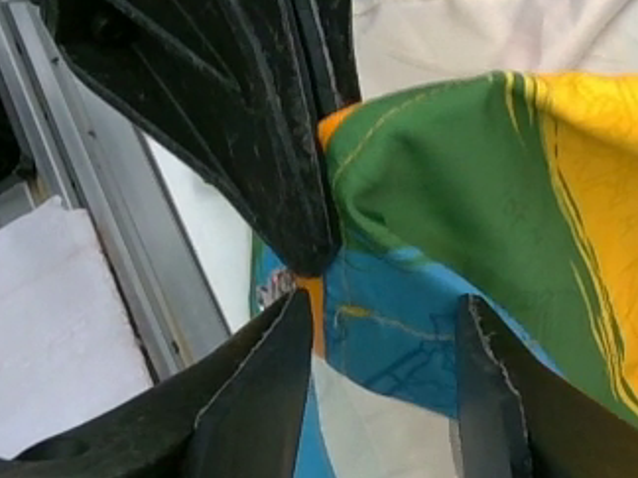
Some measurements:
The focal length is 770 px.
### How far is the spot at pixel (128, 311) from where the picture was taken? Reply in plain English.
Measured from the camera, the spot at pixel (128, 311) is 396 mm away.

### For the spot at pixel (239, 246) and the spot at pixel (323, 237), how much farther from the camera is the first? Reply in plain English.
From the viewpoint, the spot at pixel (239, 246) is farther than the spot at pixel (323, 237) by approximately 237 mm.

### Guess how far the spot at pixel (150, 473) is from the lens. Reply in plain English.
The distance from the camera to the spot at pixel (150, 473) is 67 mm.

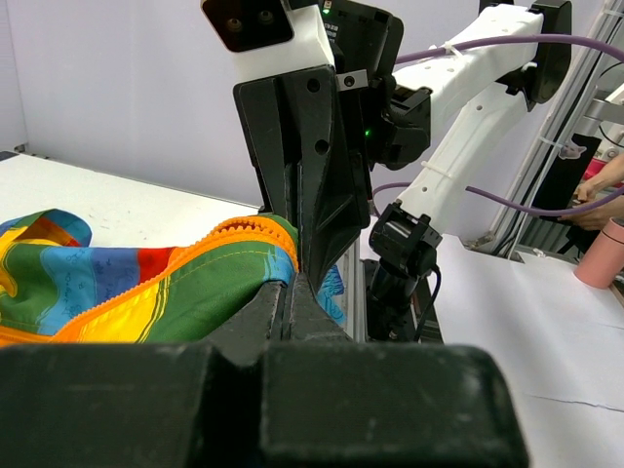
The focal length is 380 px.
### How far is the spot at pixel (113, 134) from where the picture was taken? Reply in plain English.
Measured from the camera, the spot at pixel (113, 134) is 803 mm away.

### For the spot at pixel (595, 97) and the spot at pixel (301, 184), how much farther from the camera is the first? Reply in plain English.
From the viewpoint, the spot at pixel (595, 97) is farther than the spot at pixel (301, 184) by approximately 443 mm.

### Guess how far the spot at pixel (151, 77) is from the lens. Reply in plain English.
The distance from the camera to the spot at pixel (151, 77) is 742 mm.

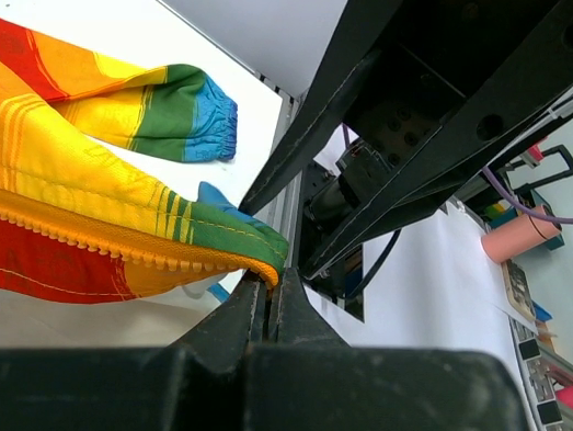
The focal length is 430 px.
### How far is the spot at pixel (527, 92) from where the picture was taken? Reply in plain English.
Measured from the camera, the spot at pixel (527, 92) is 128 mm away.

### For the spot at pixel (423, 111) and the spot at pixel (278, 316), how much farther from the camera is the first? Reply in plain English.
From the viewpoint, the spot at pixel (423, 111) is farther than the spot at pixel (278, 316) by approximately 77 mm.

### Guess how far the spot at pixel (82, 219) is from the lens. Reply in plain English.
The distance from the camera to the spot at pixel (82, 219) is 127 mm.

